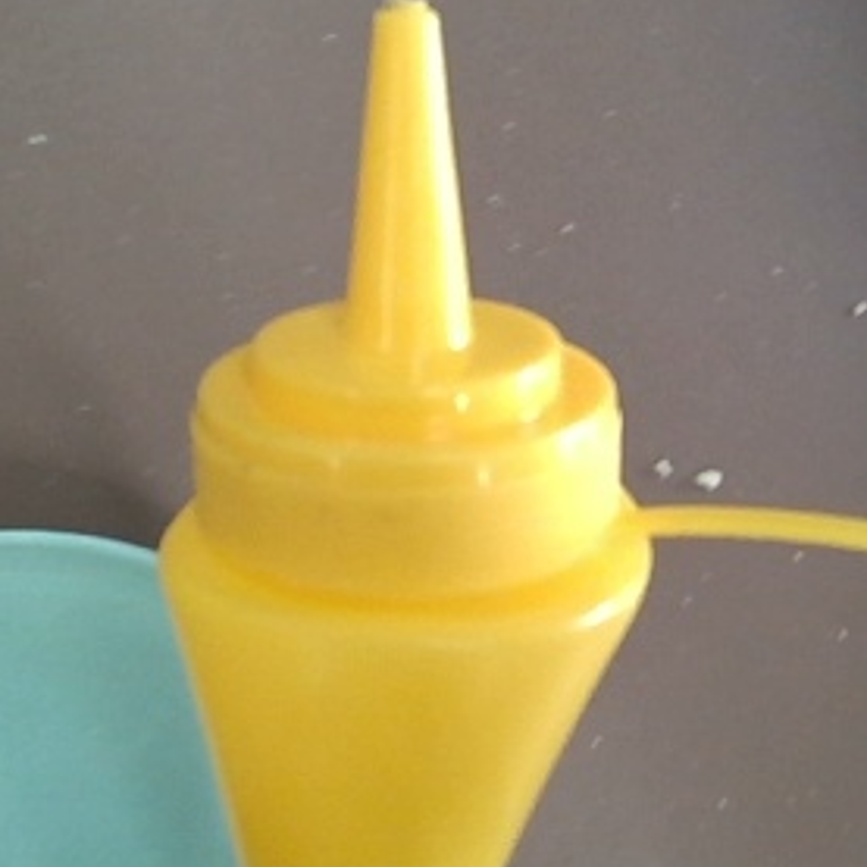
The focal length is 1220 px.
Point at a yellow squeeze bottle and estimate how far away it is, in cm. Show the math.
Pixel: (411, 549)
Edges: (185, 508), (593, 684)
Size in pixels = √((593 − 185)² + (684 − 508)²) = 444 px
Actual size ≈ 3.9 cm
Depth = focal length × actual size ÷ size in pixels = 1220 × 3.9 ÷ 444 = 10.7 cm
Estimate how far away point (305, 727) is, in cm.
10.0
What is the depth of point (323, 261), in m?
0.338
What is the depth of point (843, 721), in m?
0.431
